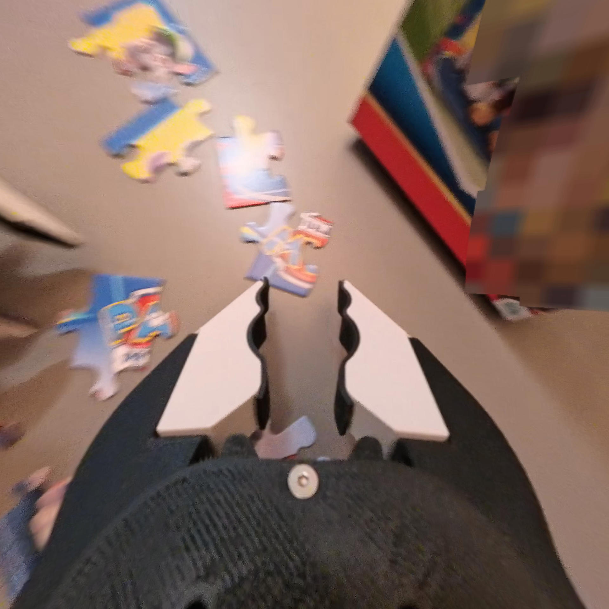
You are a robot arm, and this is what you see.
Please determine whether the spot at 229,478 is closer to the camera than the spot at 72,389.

Yes.

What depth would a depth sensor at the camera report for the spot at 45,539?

13.9 centimetres.

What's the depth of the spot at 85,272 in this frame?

16.4 centimetres.

